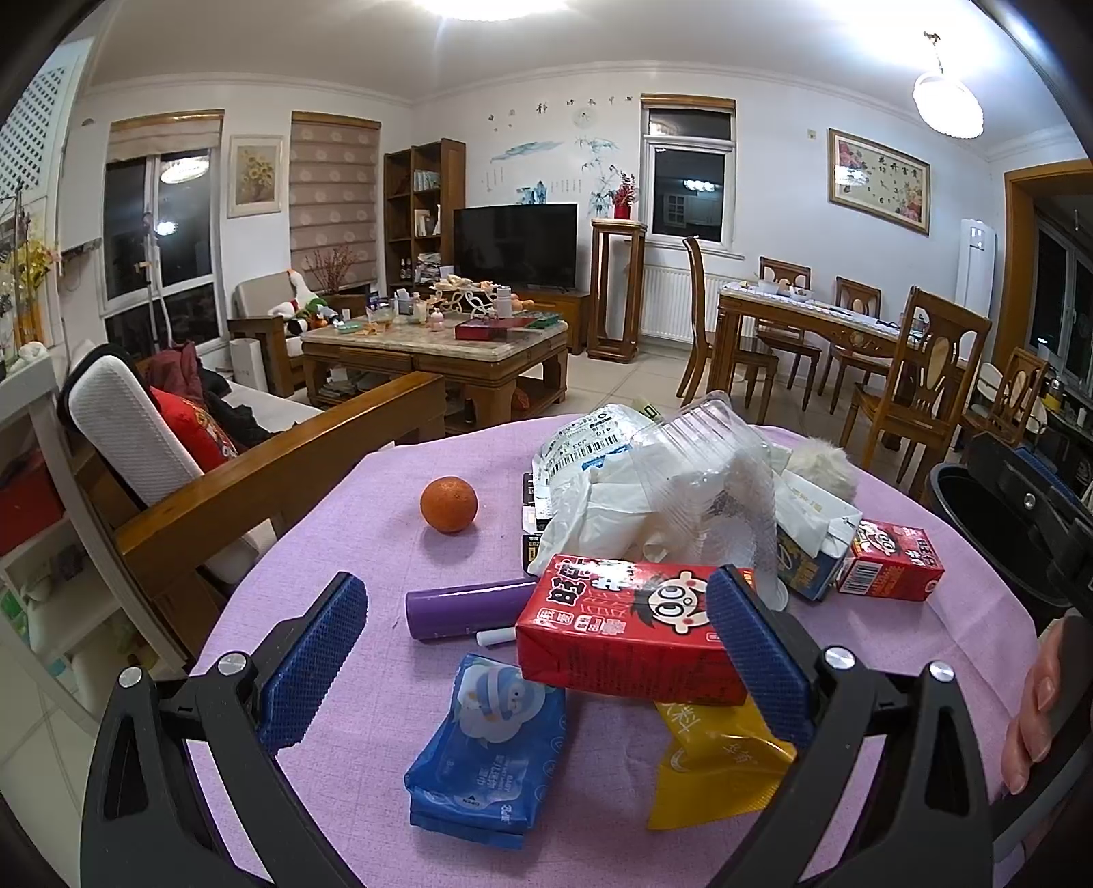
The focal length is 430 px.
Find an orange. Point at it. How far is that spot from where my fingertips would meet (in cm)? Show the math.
Where the fingertips would meet: at (535, 568), depth ≈ 13.1 cm
Orange: at (447, 505), depth ≈ 27.9 cm
Ahead = object depth − fingertip depth = 27.9 − 13.1 = 14.8 cm
Right of the fingertips ≈ -5.9 cm
Down from the fingertips ≈ -0.2 cm
Straight-line distance = √(ahead² + right² + down²) = √(14.8² + (-5.9)² + (-0.2)²) = 15.9 cm
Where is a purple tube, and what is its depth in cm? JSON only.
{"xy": [466, 611], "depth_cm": 21.3}
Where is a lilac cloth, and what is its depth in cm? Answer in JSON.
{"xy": [354, 691], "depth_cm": 17.9}
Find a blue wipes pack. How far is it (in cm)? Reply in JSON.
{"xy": [487, 744], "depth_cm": 15.1}
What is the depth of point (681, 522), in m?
0.19
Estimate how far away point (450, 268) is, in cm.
375.8
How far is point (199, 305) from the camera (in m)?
2.43
